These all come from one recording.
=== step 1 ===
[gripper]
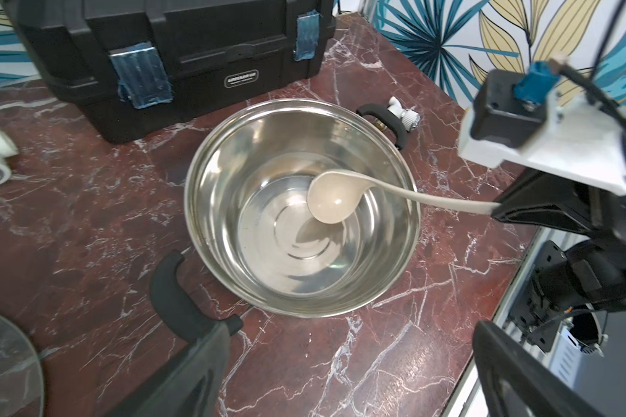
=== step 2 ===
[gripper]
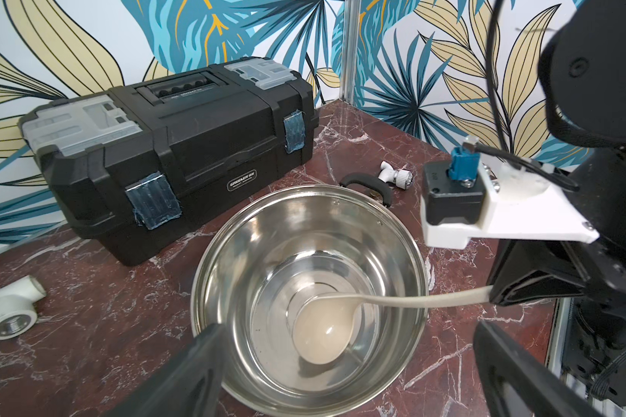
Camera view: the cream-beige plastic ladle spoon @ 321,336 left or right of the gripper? left
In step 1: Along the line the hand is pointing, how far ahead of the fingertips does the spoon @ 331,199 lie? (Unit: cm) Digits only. 25.6
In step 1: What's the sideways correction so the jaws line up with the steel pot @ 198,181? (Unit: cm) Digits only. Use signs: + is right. -15.7
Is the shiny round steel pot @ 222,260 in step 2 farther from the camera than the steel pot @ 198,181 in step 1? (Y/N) Y
